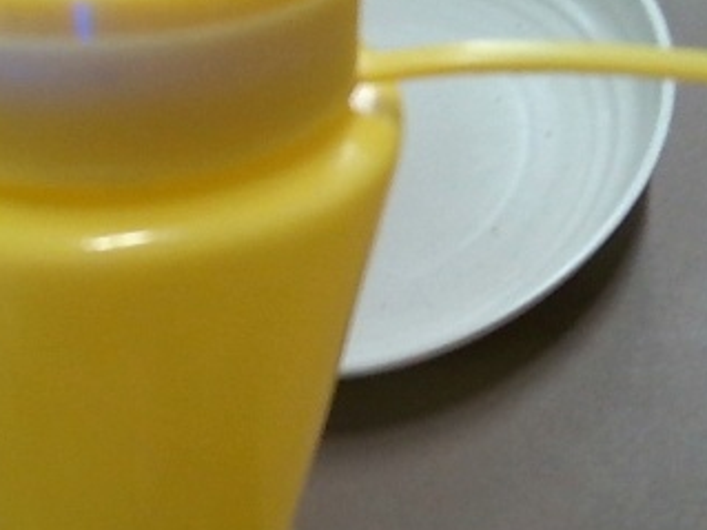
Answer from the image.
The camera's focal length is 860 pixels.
Input: Please report the distance between the lens and point (630, 460). Measure in inches. A rough figure will do.
Output: 9 inches
Input: is point (521, 466) nearer to camera compared to point (176, 497)
Write 1 for yes and 0 for no.
Output: 0
Input: which of point (182, 426) and point (506, 27) does the camera see from farther away
Output: point (506, 27)
Input: So how far away from us is point (275, 200) in this picture (inches)? A rough figure will do.
Output: 3 inches
Input: How far into the scene is point (501, 94), counting from the camera (inches)? A rough figure will do.
Output: 11 inches
Input: What's the distance between point (176, 497) and point (506, 27) (inches)? A rough figure will do.
Output: 10 inches
Input: Next, the distance between point (630, 460) and point (501, 94). Measure in inches. A rough figure will do.
Output: 5 inches
